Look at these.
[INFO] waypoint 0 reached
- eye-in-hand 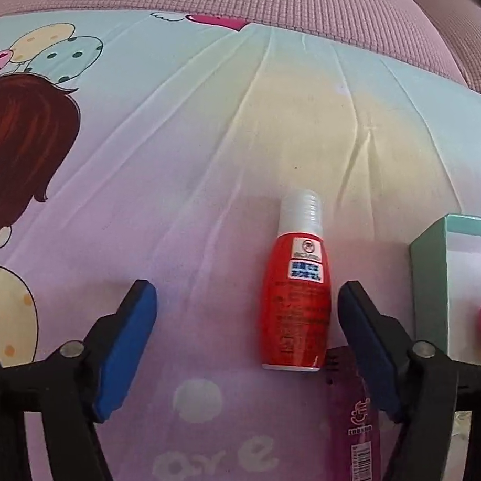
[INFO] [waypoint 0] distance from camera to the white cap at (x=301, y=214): 5.2 inches.
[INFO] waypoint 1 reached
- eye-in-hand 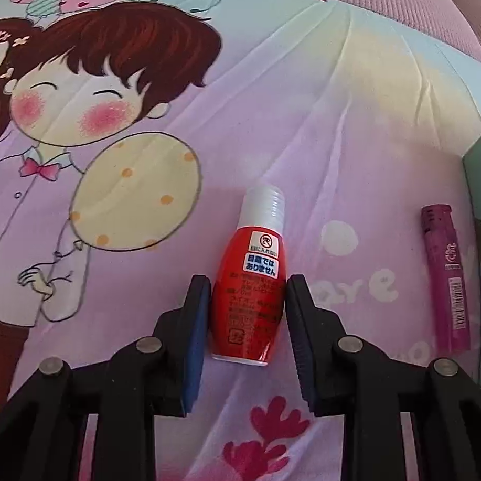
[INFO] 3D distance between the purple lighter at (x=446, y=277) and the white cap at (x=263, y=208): 3.9 inches.
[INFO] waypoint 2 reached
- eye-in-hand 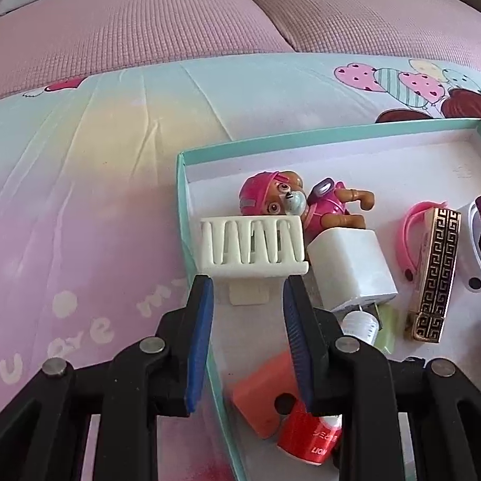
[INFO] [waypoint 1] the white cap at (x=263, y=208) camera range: 5.3 inches.
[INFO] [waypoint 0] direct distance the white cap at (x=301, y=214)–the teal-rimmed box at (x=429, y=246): 2.4 inches.
